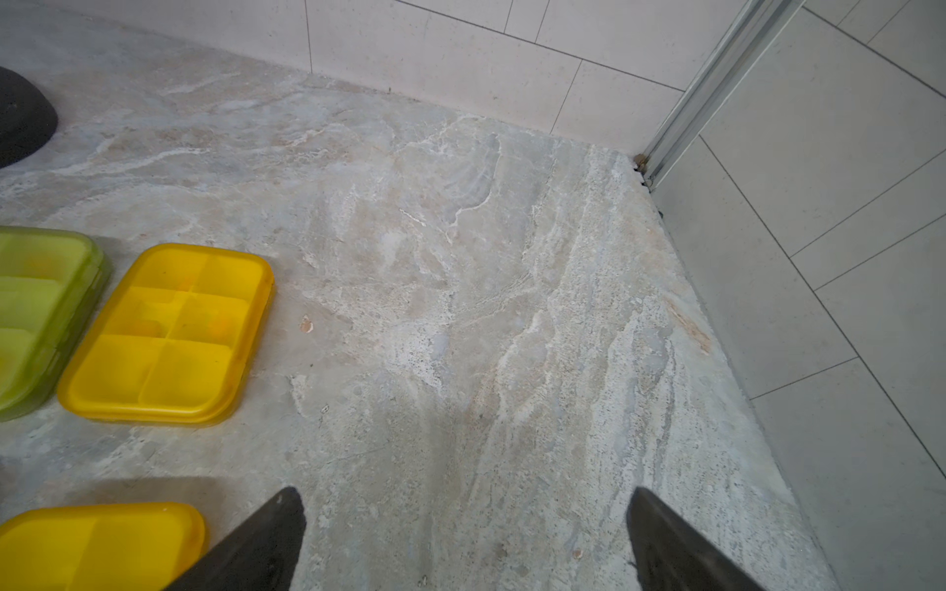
(1) what correction lines the end effector up with the orange-yellow pillboxes? horizontal and vertical
I need it in m.
Solution: left 0.154 m, then up 0.000 m
(2) The orange-yellow pillboxes — how far ahead of the fingertips along the approach axis? I need it in m.
Solution: approximately 0.089 m
